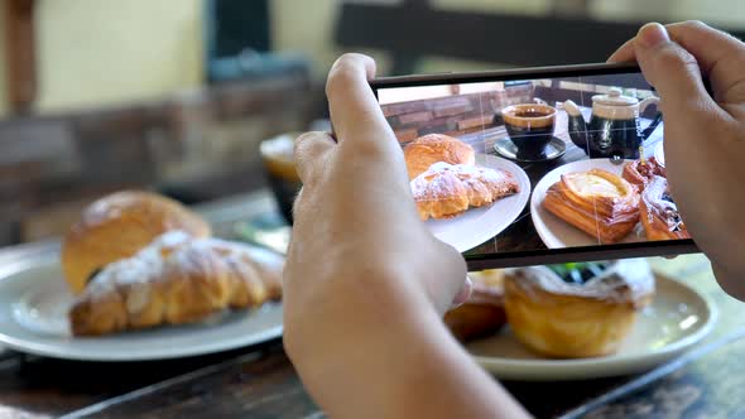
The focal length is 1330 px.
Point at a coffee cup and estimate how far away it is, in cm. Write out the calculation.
Location: (282, 171)
Endpoints: (278, 135), (289, 222)
Size in the image = √((289 − 278)² + (222 − 135)²) = 88 px
Actual size ≈ 7.4 cm
Depth = focal length × actual size ÷ size in the image = 1330 × 7.4 ÷ 88 = 111.8 cm
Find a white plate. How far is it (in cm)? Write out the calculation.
Location: (634, 354)
Endpoints: (482, 366), (715, 316)
Size in the image = √((715 − 482)² + (366 − 316)²) = 238 px
Actual size ≈ 15.8 cm
Depth = focal length × actual size ÷ size in the image = 1330 × 15.8 ÷ 238 = 88.3 cm
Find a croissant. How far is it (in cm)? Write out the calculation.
Location: (173, 284)
Endpoints: (72, 307), (279, 269)
Size in the image = √((279 − 72)² + (307 − 269)²) = 210 px
Actual size ≈ 14.9 cm
Depth = focal length × actual size ÷ size in the image = 1330 × 14.9 ÷ 210 = 94.4 cm
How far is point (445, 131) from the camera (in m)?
0.716
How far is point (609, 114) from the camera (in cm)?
72.6
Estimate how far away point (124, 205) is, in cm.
108.1
